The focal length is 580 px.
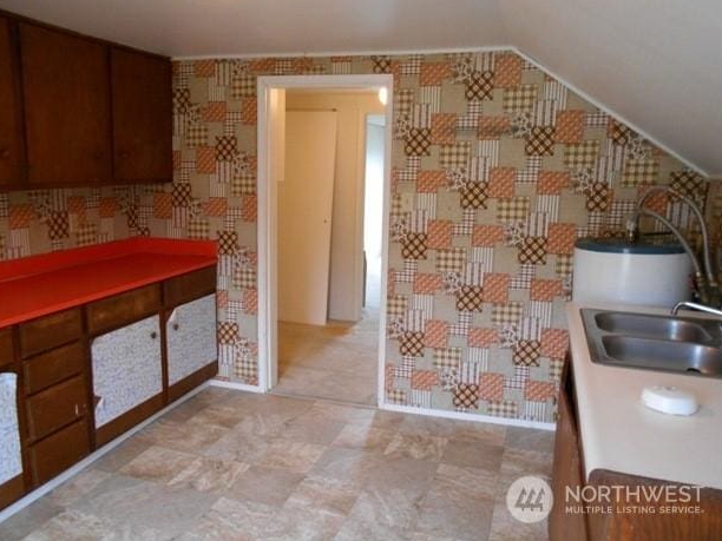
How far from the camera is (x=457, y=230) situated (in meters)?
3.09

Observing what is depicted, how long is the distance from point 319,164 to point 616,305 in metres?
3.09

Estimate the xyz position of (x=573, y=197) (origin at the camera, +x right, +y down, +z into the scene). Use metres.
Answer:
(1.07, -0.37, 2.93)

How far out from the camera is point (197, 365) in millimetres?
3393

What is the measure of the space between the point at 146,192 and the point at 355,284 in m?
2.10

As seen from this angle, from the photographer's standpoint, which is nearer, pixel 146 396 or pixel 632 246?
pixel 632 246

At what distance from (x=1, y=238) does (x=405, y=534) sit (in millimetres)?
2269

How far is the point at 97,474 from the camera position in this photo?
2591 millimetres

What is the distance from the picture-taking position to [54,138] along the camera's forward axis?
8.69ft

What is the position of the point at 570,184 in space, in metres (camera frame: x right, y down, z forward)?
(1.05, -0.43, 2.92)

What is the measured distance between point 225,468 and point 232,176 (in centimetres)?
164

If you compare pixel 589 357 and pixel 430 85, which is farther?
pixel 430 85

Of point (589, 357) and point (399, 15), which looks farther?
point (399, 15)

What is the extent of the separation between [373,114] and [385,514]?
11.1ft

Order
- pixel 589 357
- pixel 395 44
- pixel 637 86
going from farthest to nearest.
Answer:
pixel 395 44
pixel 637 86
pixel 589 357

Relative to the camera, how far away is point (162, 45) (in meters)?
3.07

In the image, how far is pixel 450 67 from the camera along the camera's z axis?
2.98m

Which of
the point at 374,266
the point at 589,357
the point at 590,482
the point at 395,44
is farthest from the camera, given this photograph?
the point at 374,266

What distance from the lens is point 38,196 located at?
2.94 m

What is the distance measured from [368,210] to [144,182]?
16.2 feet

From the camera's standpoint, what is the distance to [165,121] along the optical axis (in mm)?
3403

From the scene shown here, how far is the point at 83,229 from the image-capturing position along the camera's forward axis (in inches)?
129

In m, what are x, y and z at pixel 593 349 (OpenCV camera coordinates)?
(0.68, 0.23, 1.69)
